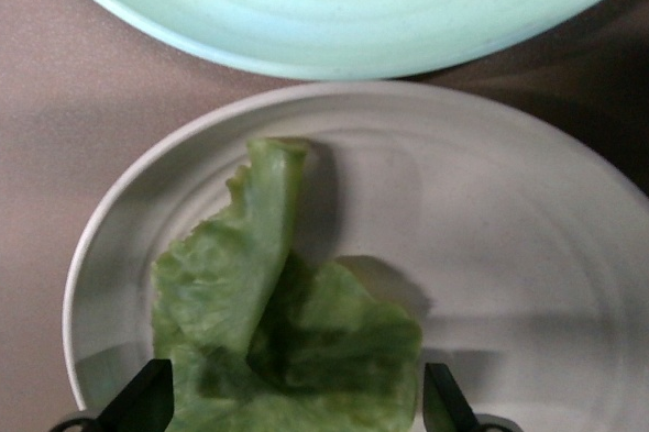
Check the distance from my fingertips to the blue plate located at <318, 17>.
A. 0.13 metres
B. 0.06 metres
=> A
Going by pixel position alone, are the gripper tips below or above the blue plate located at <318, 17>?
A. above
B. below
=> B
